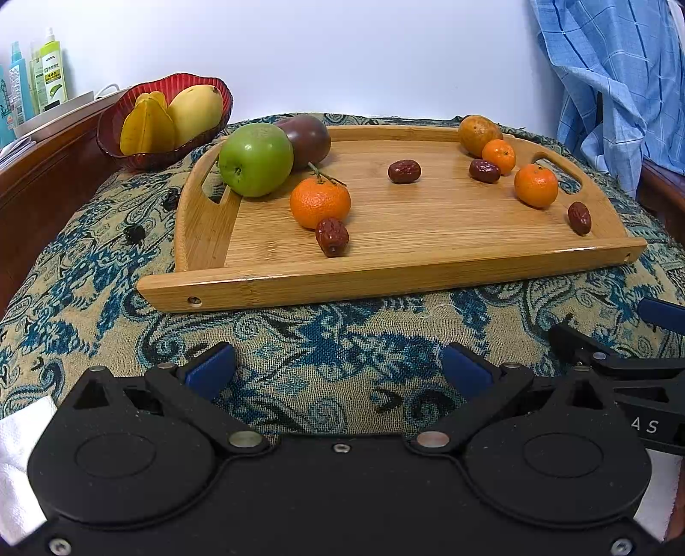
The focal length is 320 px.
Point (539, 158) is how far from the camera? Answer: 30.4 cm
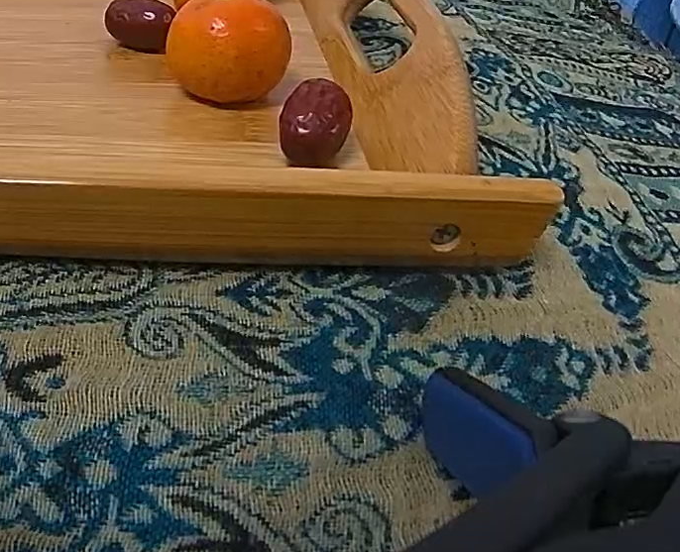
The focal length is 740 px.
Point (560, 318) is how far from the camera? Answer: 19.3 cm
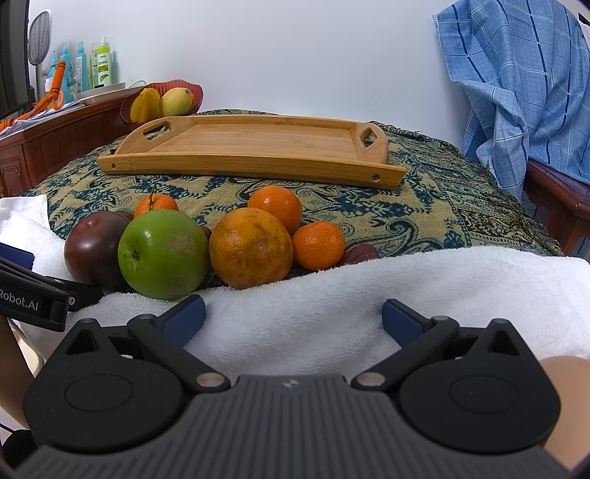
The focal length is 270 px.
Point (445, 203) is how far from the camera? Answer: 26.3 cm
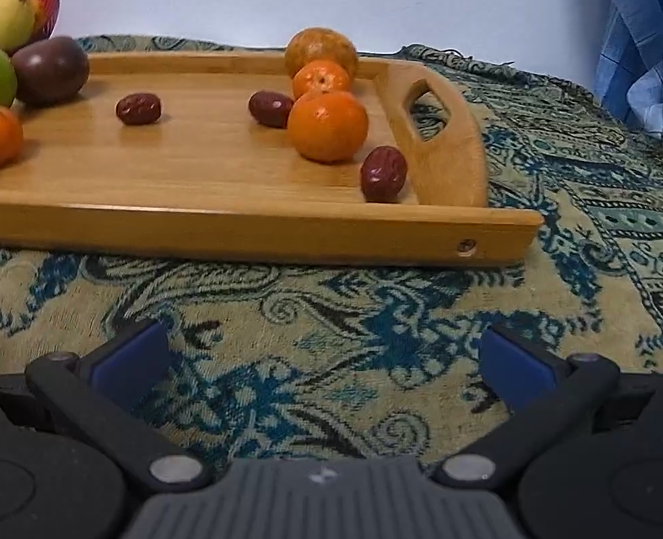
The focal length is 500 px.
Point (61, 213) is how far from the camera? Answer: 17.8 cm
